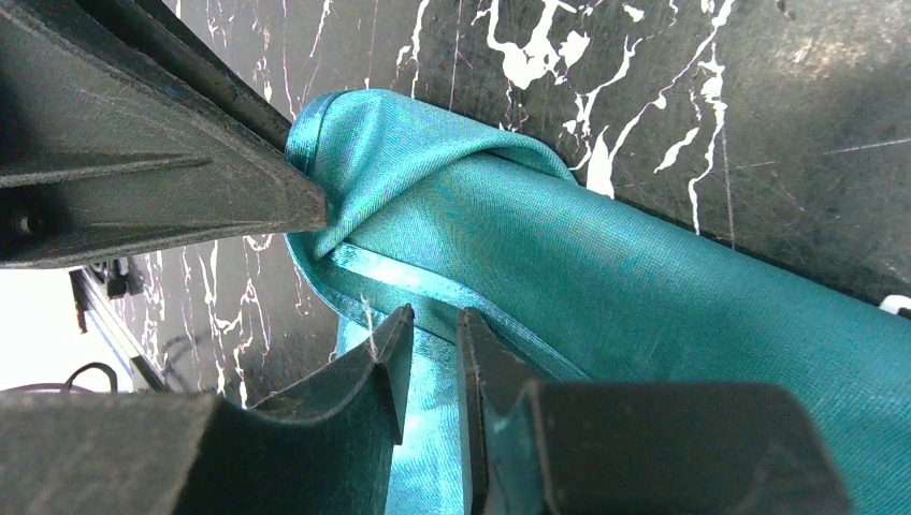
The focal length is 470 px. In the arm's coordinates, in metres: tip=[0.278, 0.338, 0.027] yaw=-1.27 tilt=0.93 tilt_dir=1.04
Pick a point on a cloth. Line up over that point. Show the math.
Cloth: pixel (624, 300)
Spot straight below the gripper: (435, 315)
Error right in the picture ≈ 0.061 m
Error up in the picture ≈ 0.017 m
Picture right, in the arm's axes = (cos(yaw), sin(yaw)) = (cos(-1.27), sin(-1.27)) = (0.296, -0.955)
Picture up, in the arm's axes = (-sin(yaw), cos(yaw)) = (0.955, 0.296)
Move = error right * picture right + error up * picture up = 0.061 * (0.296, -0.955) + 0.017 * (0.955, 0.296) = (0.034, -0.053) m
Goal = tip + move = (0.278, 0.338) + (0.034, -0.053) = (0.312, 0.285) m
Distance to move = sqrt(0.034^2 + (-0.053)^2) = 0.063 m
Lined up to begin with (within 0.02 m)? 0.063 >= 0.02, so no
